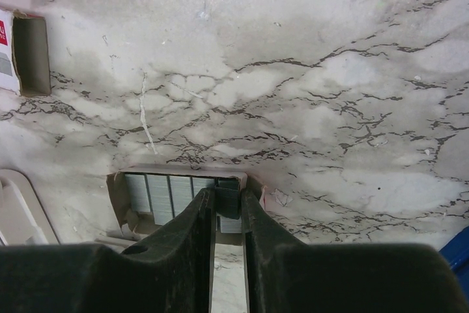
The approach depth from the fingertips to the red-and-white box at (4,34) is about 39 millimeters.
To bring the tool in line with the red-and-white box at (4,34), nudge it left.
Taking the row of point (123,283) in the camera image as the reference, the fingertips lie above it.
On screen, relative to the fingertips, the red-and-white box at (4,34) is higher.
